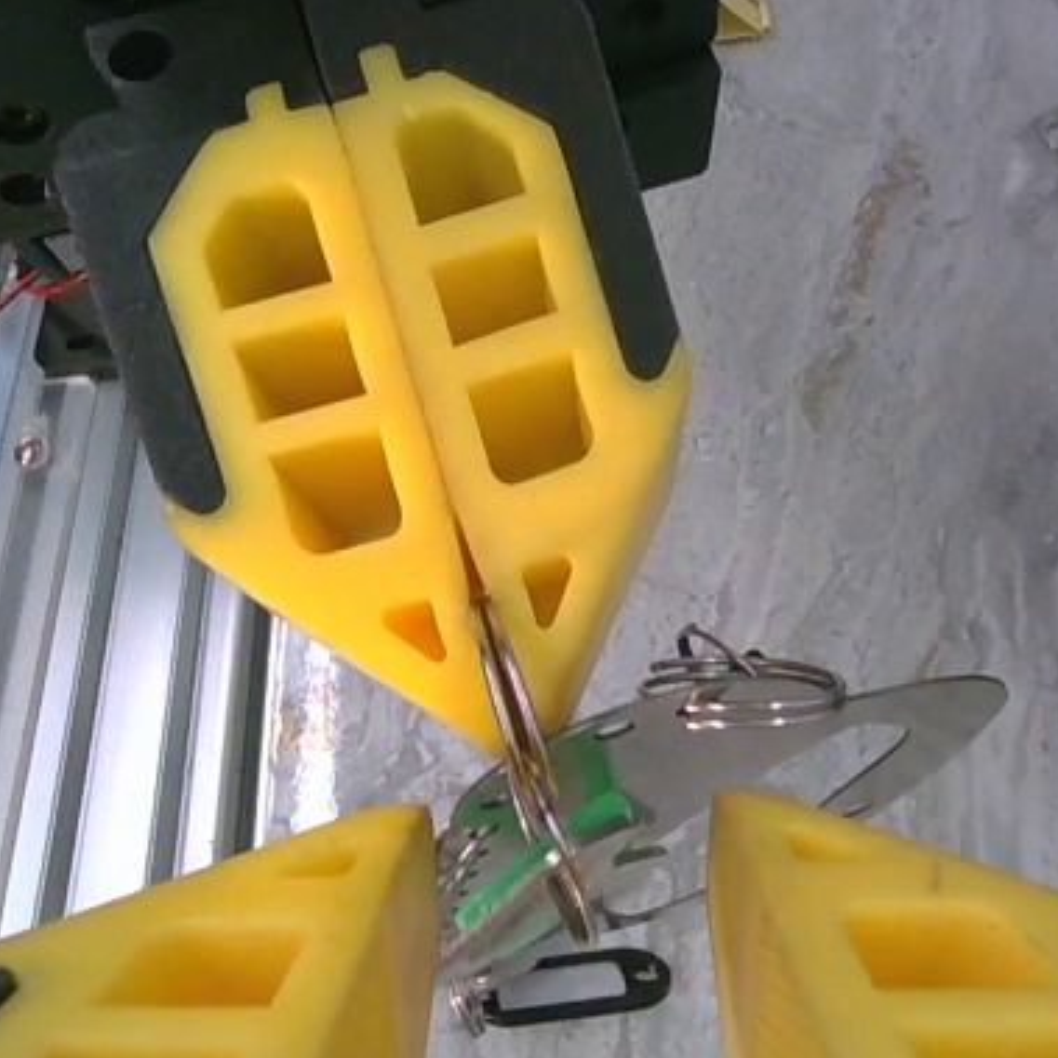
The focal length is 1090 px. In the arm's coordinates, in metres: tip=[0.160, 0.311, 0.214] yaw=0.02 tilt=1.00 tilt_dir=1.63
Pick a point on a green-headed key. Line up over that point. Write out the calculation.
Green-headed key: pixel (576, 824)
Spot straight below the gripper: (585, 883)
Offset right in the picture ≈ -0.001 m
Offset up in the picture ≈ 0.006 m
Picture right, in the arm's axes = (cos(yaw), sin(yaw)) = (cos(0.02), sin(0.02)) = (1.000, 0.020)
Picture up, in the arm's axes = (-sin(yaw), cos(yaw)) = (-0.020, 1.000)
Move = offset right * picture right + offset up * picture up = -0.001 * (1.000, 0.020) + 0.006 * (-0.020, 1.000) = (-0.001, 0.006) m
Target = tip + move = (0.160, 0.311) + (-0.001, 0.006) = (0.159, 0.317) m
Length of the move = sqrt((-0.001)^2 + 0.006^2) = 0.006 m
Lined up to begin with (within 0.02 m)? 0.006 < 0.02, so yes
